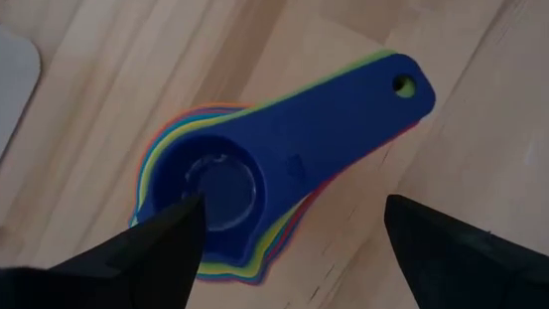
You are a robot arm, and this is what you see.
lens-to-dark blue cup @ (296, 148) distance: 12.7 cm
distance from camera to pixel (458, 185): 18.0 cm
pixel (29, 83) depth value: 23.7 cm
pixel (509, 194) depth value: 17.5 cm
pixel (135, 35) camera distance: 22.6 cm
